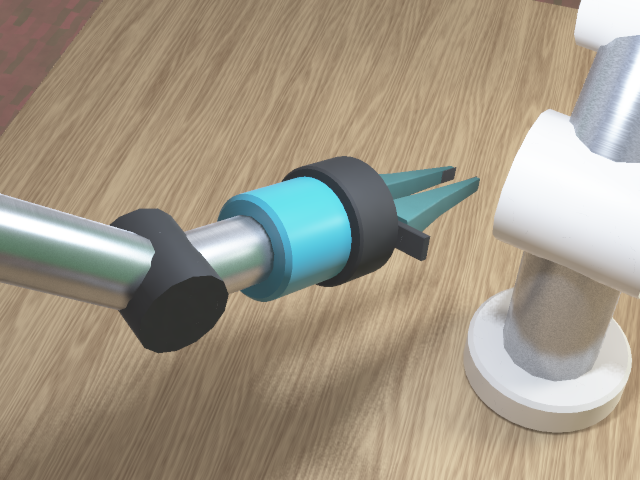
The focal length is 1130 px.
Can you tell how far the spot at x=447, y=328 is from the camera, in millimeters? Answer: 1010 mm.
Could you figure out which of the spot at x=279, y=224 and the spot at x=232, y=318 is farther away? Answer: The spot at x=232, y=318.
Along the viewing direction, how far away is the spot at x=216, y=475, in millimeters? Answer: 891 mm.
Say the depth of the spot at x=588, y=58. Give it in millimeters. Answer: 1306 mm.
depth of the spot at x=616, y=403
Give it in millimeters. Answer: 948 mm.
